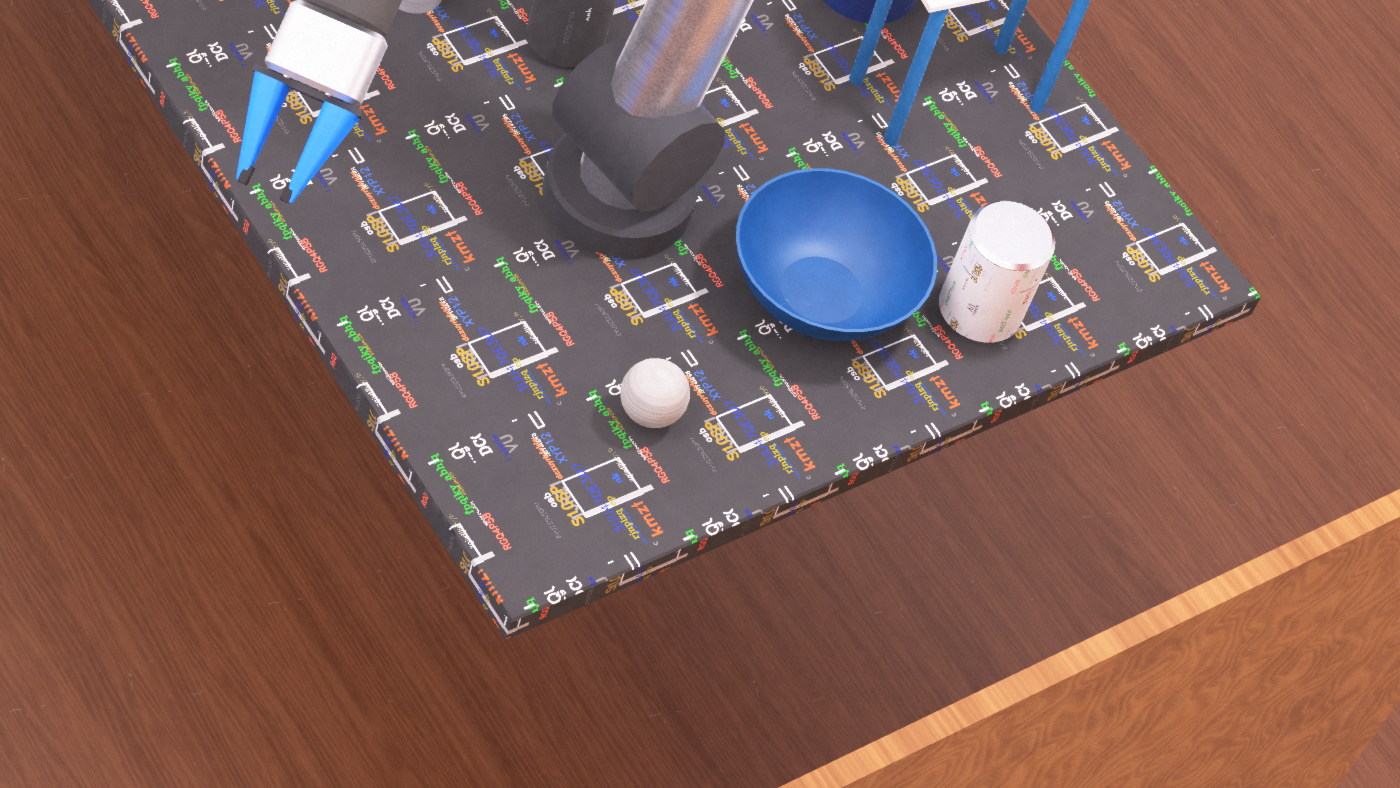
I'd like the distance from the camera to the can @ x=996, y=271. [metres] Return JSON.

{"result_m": 2.78}

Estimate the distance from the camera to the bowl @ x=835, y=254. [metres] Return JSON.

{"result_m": 2.88}

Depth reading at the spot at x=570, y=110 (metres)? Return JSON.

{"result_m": 2.78}

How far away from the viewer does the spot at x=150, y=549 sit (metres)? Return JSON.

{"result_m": 3.32}

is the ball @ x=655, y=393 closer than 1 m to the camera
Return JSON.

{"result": false}

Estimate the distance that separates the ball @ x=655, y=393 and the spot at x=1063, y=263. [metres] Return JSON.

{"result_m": 0.44}

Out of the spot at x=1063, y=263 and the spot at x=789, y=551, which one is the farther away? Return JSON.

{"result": "spot at x=789, y=551"}

